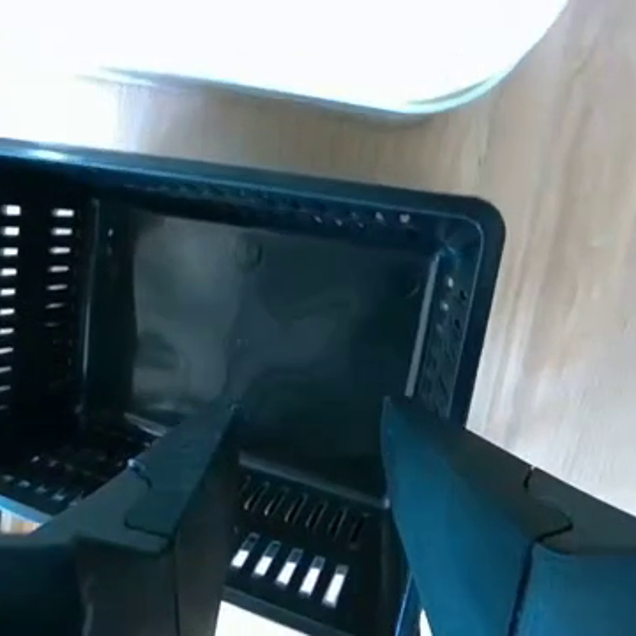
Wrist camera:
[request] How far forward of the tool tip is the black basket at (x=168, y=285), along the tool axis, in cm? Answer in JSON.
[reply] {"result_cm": 12.5}
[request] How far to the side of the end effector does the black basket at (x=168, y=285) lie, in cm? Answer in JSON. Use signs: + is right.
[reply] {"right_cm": -5.1}
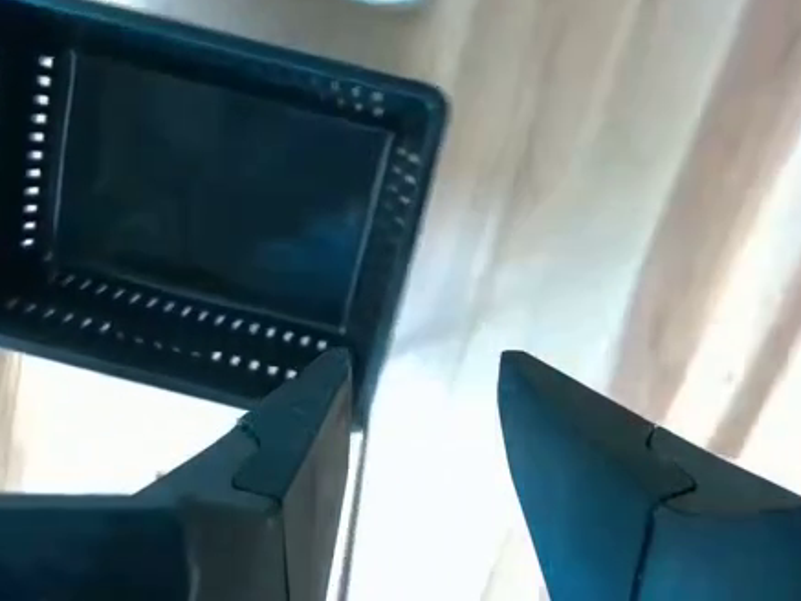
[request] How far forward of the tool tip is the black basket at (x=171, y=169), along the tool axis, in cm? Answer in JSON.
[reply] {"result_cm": 15.7}
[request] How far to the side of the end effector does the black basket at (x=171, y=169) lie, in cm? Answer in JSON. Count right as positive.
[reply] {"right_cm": -10.1}
